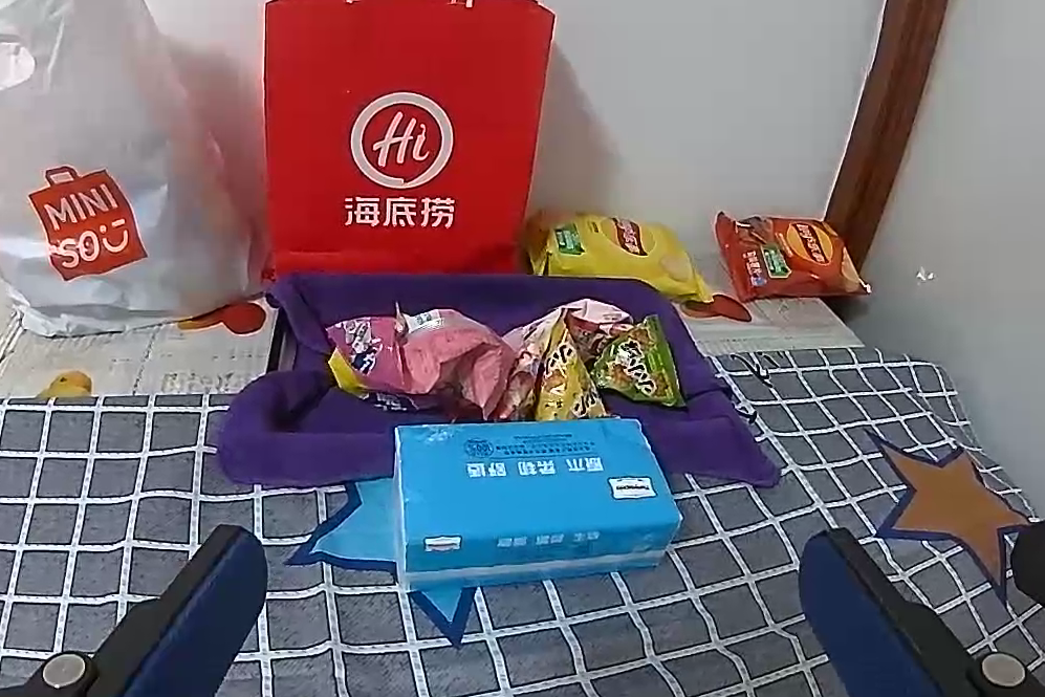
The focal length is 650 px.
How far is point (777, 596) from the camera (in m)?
0.373
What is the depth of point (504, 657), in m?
0.318
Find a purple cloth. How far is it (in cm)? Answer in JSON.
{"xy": [290, 432], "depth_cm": 38.1}
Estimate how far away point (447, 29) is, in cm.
45.2
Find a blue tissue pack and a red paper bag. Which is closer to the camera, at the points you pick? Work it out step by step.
Blue tissue pack: at (505, 502), depth: about 33.9 cm
Red paper bag: at (400, 101), depth: about 48.1 cm
Depths: 33.9 < 48.1
Closer to the camera: blue tissue pack
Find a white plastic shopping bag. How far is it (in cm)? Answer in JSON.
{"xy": [81, 152], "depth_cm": 37.9}
